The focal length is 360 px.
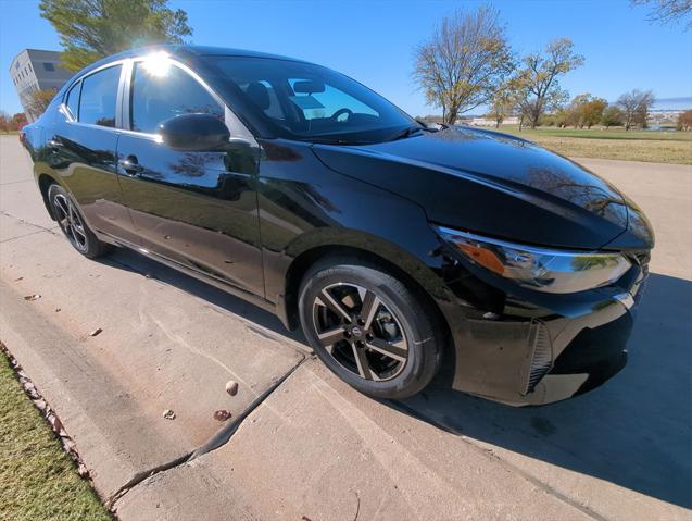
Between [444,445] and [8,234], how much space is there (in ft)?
17.4

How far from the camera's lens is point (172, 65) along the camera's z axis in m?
2.16

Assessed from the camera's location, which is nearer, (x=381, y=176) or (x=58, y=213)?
(x=381, y=176)

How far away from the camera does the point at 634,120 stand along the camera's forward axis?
55.8 meters

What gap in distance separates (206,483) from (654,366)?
2381mm

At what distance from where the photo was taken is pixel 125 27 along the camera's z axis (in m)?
24.8

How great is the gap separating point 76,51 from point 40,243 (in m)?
29.0

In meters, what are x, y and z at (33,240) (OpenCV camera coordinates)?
(-3.48, -0.22, 4.02)

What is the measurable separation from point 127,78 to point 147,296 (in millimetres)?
1550

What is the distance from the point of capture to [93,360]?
6.97 ft

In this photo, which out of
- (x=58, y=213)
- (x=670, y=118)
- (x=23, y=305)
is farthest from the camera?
(x=670, y=118)

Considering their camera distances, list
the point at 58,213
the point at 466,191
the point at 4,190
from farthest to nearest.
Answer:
the point at 4,190 → the point at 58,213 → the point at 466,191

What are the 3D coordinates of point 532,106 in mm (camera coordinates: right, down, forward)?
(22223, -18347, 43062)

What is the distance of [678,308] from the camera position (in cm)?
254

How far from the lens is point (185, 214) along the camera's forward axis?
84.0 inches

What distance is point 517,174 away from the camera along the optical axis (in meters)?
1.60

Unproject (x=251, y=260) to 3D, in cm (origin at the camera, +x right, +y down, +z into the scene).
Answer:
(-51, 0, 194)

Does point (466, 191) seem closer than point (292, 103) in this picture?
Yes

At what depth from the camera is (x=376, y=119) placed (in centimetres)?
239

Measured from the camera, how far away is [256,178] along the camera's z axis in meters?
1.75

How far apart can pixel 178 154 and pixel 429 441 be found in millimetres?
1966

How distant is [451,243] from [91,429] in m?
1.78

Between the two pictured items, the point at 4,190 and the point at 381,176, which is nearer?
the point at 381,176
